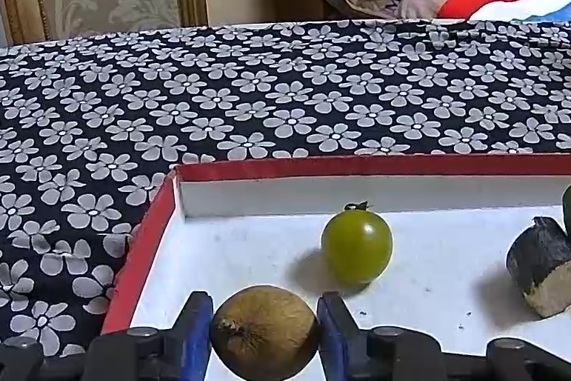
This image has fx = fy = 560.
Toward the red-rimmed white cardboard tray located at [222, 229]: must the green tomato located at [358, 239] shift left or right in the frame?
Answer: left
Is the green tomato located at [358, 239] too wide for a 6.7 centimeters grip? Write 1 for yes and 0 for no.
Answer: 0
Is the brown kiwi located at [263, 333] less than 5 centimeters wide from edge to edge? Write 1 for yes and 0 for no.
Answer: 1
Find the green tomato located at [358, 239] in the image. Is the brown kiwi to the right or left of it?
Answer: left
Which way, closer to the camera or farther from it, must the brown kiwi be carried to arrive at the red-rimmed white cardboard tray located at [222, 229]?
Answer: farther
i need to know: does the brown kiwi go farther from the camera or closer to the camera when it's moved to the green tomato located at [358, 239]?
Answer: farther
